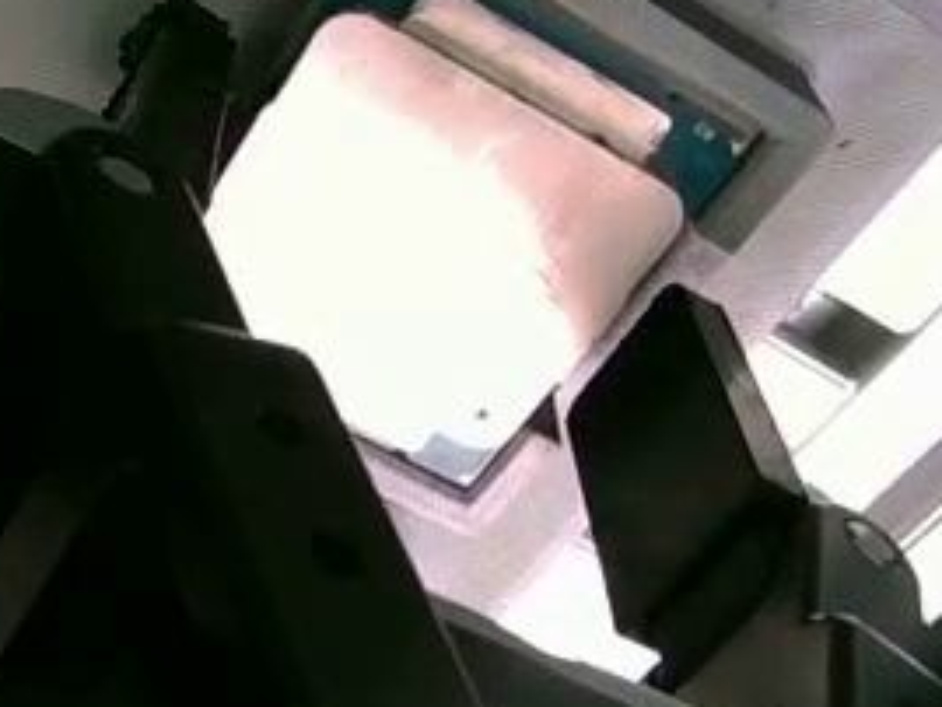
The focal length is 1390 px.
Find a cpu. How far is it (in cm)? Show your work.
Pixel: (428, 243)
Edge pixels: (248, 131), (582, 357)
Size in the image = √((582 − 248)² + (357 − 131)²) = 403 px
Real size ≈ 4.3 cm
Distance from the camera = focal length × real size / size in the image = 1390 × 4.3 / 403 = 14.8 cm
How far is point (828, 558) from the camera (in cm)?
11.4
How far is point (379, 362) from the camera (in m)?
0.152
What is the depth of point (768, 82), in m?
0.136
